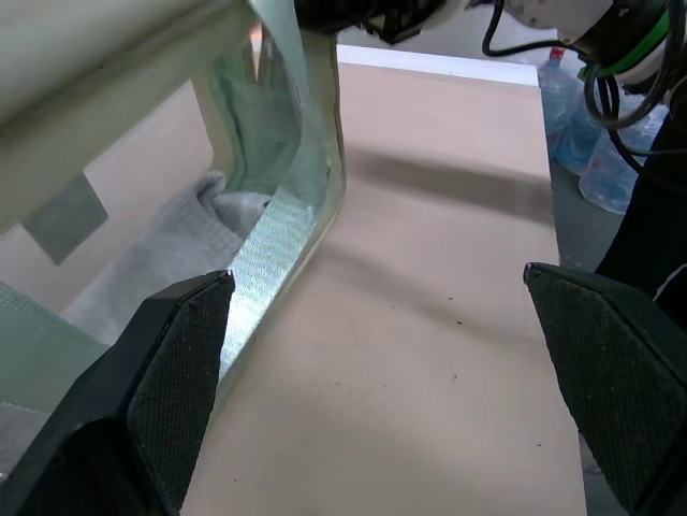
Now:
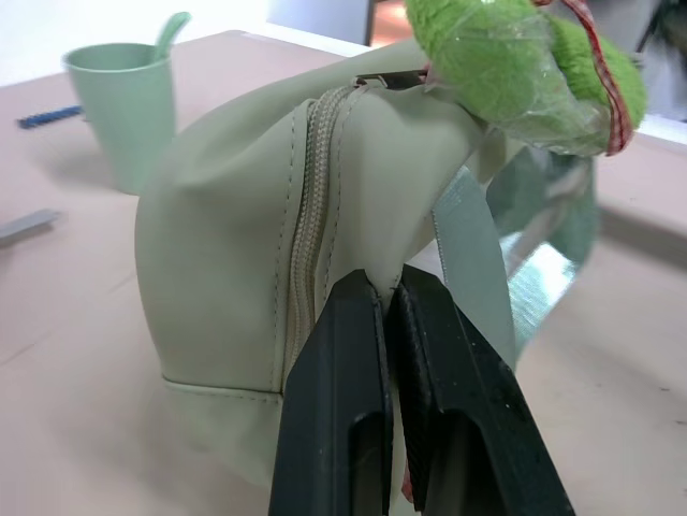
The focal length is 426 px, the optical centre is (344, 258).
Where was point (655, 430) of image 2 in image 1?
[411, 336]
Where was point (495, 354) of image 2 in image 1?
on the gripper
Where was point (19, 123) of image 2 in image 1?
out of view
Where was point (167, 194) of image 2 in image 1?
out of view
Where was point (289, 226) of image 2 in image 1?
out of view
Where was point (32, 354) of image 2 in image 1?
out of view
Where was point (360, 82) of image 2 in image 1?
out of view
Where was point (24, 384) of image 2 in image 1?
out of view
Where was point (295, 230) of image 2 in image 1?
out of view
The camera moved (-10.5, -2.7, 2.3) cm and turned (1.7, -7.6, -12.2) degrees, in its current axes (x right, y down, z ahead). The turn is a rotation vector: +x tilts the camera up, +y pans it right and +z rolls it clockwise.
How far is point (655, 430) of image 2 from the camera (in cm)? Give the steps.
Same point in image 1: (411, 336)
Lens distortion: small
With the camera's turn undone = (411, 336) rotated by (-1.7, 7.6, 12.2) degrees = (450, 370)
Shift in x = 450 - 655 = -205 px
Pixels from centre = 450 - 344 = 106 px
Depth = (focal length * move right - pixels from centre * move ahead) / shift = (426 * (-10.5) - 106 * 2.3) / (-205) = (-4473 - 243.8) / (-205) = -4716.8 / (-205) = 23.0 cm
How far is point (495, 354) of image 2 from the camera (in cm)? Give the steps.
Same point in image 1: it moves with the camera, so can't triangulate
Estimated depth: about 6.7 cm
